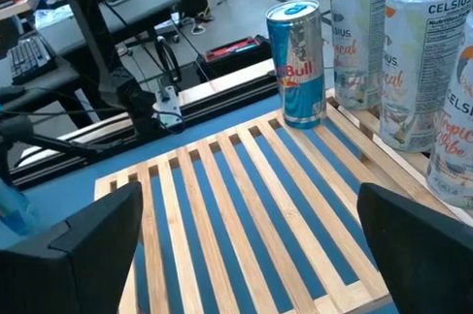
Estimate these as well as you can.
The slim blue-and-silver Red Bull can at (293, 17) is located 23.5 centimeters from the end effector's fingertips.
To center on the white can at (429, 1), the arm must translate right.
Only counting the approach direction, the white can at (429, 1) is forward of the fingertip plane by 14.0 centimeters.
